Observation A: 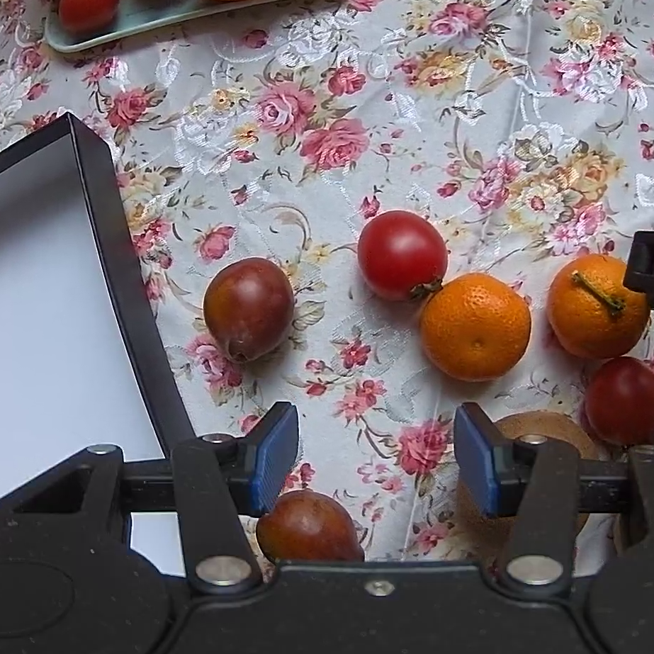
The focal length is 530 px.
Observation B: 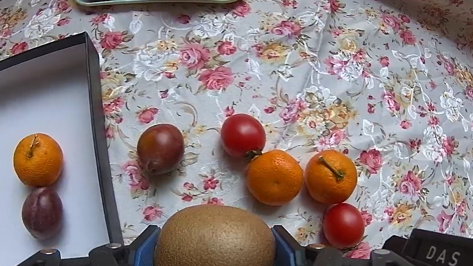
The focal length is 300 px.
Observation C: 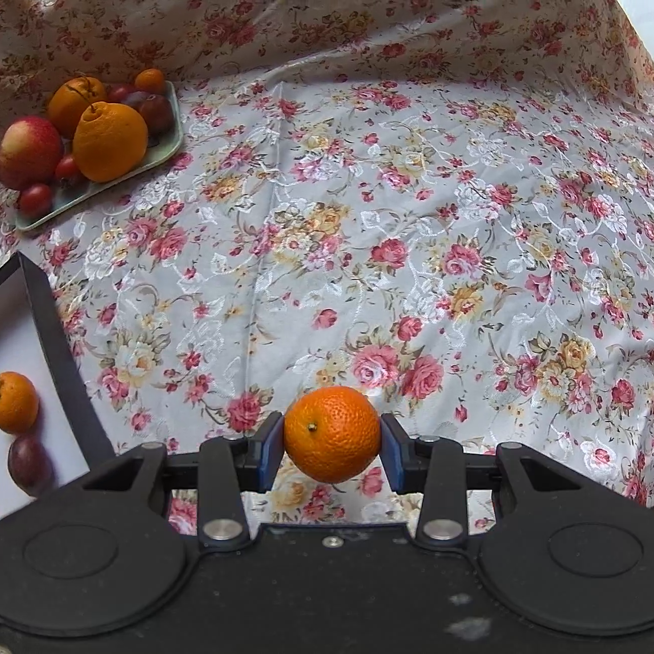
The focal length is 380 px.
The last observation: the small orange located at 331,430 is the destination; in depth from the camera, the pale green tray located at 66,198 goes closer
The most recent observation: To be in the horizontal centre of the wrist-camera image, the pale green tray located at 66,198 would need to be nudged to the right.
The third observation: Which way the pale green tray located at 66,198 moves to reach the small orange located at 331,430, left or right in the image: right.
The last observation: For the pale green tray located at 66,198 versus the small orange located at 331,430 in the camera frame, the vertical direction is up.
